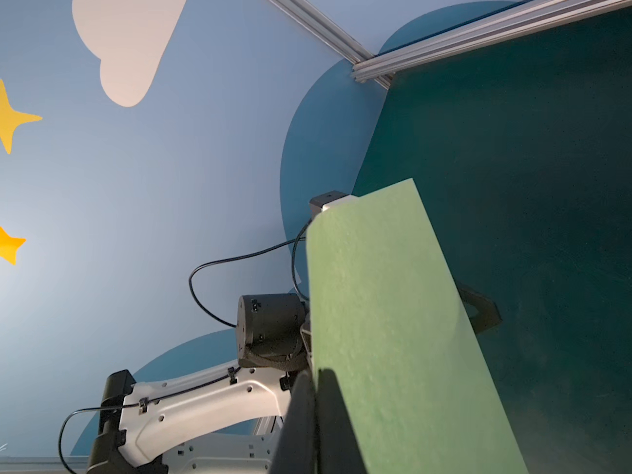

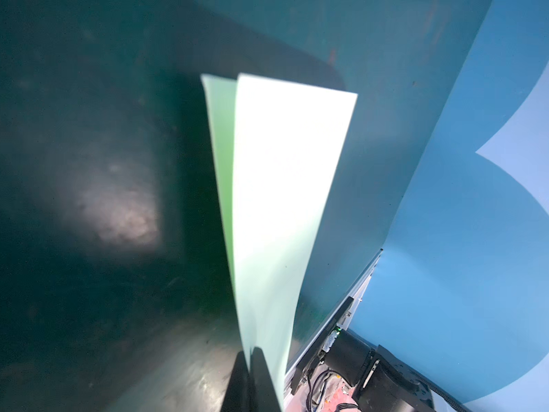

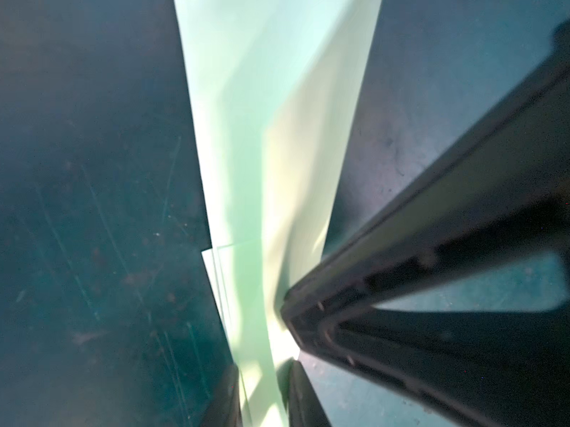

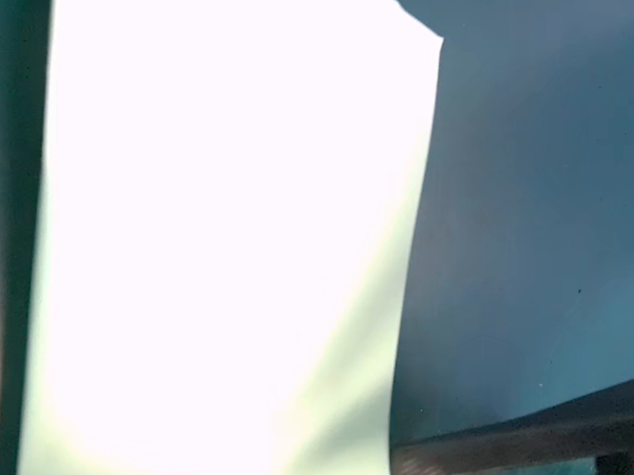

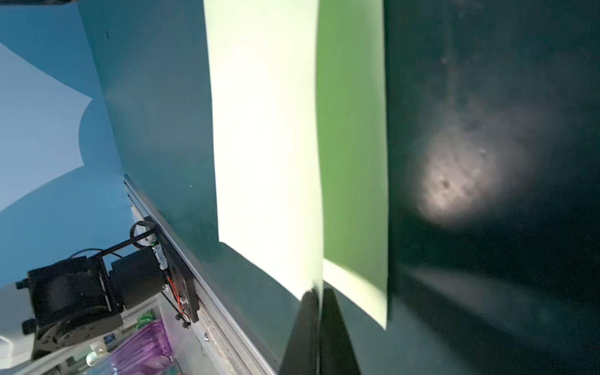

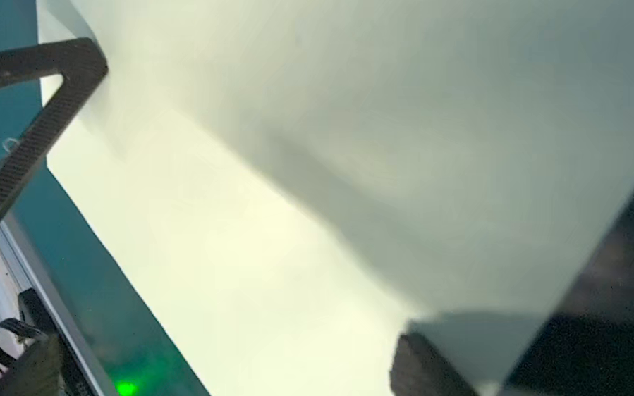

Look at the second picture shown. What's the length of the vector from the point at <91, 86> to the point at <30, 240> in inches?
I get 1.1 in.
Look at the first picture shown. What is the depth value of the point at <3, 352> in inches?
Estimated at 23.7 in.
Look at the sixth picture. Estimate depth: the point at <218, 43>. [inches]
I'd say 4.3 in.
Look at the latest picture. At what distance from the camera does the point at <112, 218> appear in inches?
That's 7.5 in.
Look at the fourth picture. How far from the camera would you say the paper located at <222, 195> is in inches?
It's roughly 3.4 in from the lens.
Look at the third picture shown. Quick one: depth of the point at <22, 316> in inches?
Roughly 2.7 in from the viewpoint.
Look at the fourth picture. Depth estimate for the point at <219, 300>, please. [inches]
Approximately 3.6 in.
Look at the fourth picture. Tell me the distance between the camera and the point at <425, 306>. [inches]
Somewhere near 5.9 in.
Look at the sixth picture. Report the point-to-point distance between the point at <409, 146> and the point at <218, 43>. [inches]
2.0 in or so.
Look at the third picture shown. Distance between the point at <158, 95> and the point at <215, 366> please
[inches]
The distance is about 3.8 in.
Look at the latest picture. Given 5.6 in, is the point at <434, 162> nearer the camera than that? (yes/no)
Yes
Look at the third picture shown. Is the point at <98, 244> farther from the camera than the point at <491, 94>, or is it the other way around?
That would be the point at <491, 94>.
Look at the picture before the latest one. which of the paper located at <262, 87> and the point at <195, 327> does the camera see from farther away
The more distant is the point at <195, 327>.
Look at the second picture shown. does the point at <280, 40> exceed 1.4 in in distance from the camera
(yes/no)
Yes
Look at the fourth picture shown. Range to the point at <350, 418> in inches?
That's 5.2 in.
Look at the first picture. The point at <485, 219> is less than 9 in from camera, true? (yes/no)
No
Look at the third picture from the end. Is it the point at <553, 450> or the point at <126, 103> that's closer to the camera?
The point at <126, 103> sits closer.
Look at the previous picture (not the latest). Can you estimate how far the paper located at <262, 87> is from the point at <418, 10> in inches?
It comes to 2.5 in.
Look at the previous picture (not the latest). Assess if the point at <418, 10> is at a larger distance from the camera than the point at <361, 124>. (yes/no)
No
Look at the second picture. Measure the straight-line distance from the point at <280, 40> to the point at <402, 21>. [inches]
My estimate is 4.2 in.
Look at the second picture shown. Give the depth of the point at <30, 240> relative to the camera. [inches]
Approximately 1.5 in.
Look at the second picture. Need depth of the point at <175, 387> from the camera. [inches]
3.7 in from the camera.
